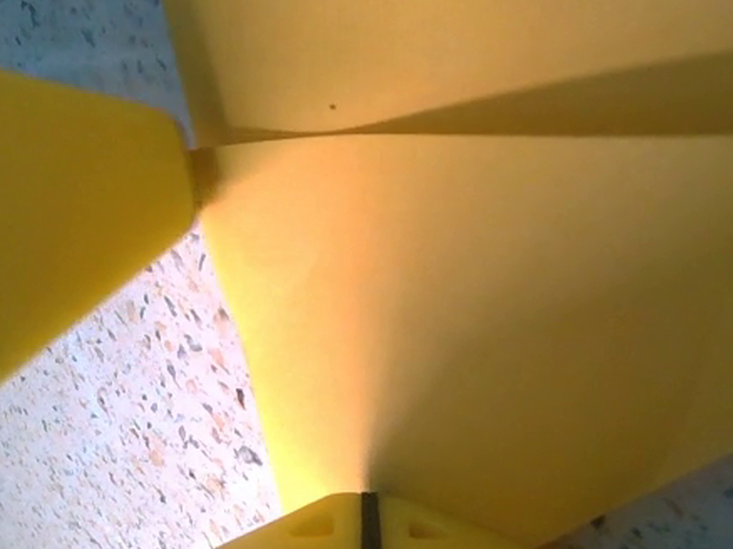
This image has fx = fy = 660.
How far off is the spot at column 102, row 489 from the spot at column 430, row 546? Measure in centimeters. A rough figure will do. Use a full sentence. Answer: distance from the spot at column 430, row 546 to the spot at column 102, row 489 is roughly 12 cm
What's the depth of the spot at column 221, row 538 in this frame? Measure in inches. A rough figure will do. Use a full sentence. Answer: The estimated depth of the spot at column 221, row 538 from the camera is 5 in.
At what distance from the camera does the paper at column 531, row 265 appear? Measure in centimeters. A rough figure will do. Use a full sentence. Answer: From the lens, the paper at column 531, row 265 is about 6 cm away.
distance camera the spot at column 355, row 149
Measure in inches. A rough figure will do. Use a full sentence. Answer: The z-distance from the camera to the spot at column 355, row 149 is 3 in.
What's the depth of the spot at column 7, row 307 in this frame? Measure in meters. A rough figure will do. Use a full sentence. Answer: Relative to the camera, the spot at column 7, row 307 sits at a depth of 0.06 m.
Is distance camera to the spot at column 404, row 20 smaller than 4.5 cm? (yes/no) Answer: No.
